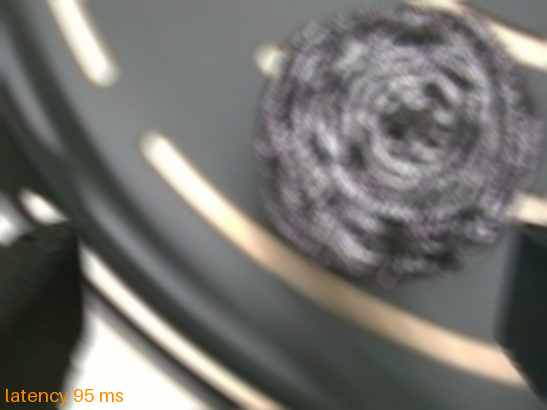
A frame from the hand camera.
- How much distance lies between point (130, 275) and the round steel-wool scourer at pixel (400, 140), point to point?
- Somewhere around 83 mm.
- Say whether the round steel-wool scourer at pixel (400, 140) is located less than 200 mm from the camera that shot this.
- yes
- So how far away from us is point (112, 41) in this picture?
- It's roughly 161 mm from the lens.
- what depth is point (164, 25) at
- The camera is 161 mm from point (164, 25).
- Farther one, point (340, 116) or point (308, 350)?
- Point (308, 350) is the farther one.
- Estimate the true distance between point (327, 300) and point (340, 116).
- Looks like 55 mm.
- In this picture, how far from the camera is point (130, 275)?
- Depth: 156 mm.
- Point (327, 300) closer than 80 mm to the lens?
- no
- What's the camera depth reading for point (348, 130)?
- Close to 119 mm.
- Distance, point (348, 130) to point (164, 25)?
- Around 72 mm.
